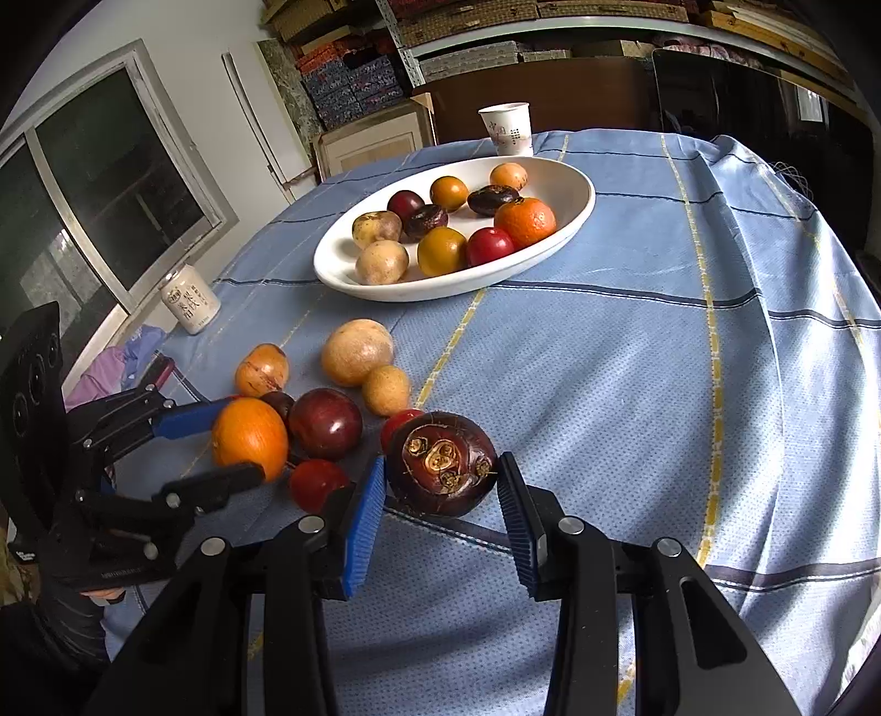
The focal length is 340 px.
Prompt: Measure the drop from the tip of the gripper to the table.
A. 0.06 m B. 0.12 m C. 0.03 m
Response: C

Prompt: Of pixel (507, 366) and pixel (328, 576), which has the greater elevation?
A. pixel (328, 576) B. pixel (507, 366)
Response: A

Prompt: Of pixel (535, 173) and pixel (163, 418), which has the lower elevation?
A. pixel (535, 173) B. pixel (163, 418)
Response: A

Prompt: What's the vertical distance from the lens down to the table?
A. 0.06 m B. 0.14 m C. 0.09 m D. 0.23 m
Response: B

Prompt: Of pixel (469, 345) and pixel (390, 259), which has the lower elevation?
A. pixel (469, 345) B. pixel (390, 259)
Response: A

